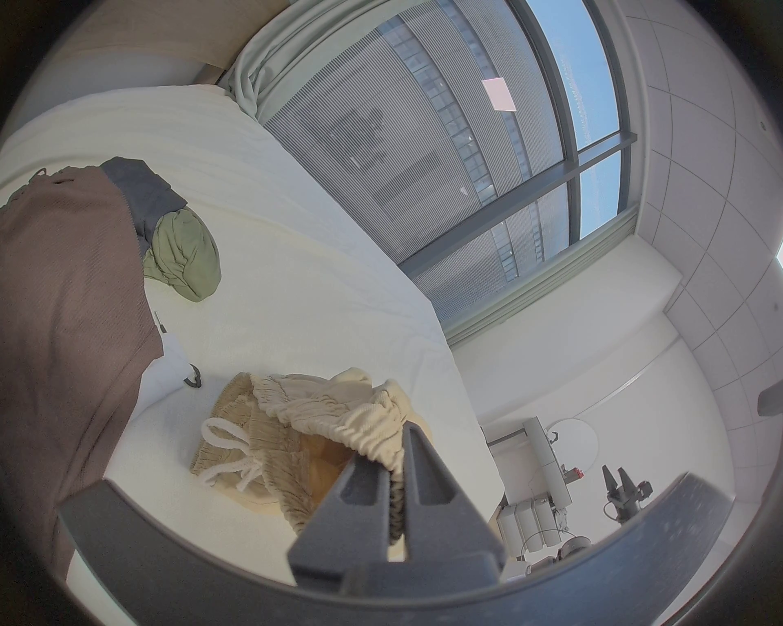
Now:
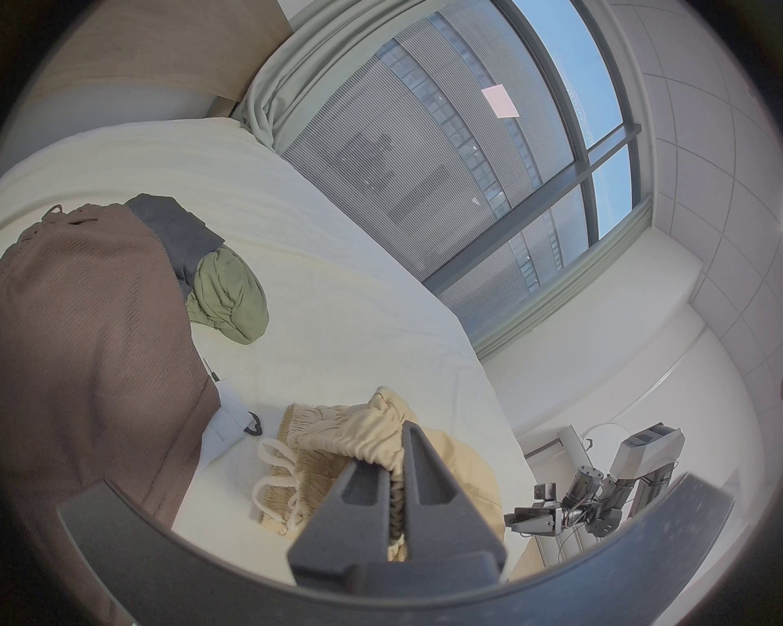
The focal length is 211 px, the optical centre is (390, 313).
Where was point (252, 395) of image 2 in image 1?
[196, 350]
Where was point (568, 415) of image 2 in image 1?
[533, 407]
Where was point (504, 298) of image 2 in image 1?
[481, 289]
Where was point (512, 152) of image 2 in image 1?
[503, 143]
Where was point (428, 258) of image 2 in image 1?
[408, 242]
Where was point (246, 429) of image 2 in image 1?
[185, 380]
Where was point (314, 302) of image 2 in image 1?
[274, 269]
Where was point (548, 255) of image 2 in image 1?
[529, 251]
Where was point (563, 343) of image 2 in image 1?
[535, 338]
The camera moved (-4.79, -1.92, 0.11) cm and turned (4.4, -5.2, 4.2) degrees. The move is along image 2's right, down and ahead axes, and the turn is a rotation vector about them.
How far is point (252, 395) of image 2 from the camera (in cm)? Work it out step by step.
Match in image 1: (196, 350)
Lens distortion: too large to triangulate
Depth by eye ≈ 20.5 cm
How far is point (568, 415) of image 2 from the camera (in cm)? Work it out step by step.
Match in image 1: (533, 407)
Lens distortion: too large to triangulate
Depth by eye ≈ 171.3 cm
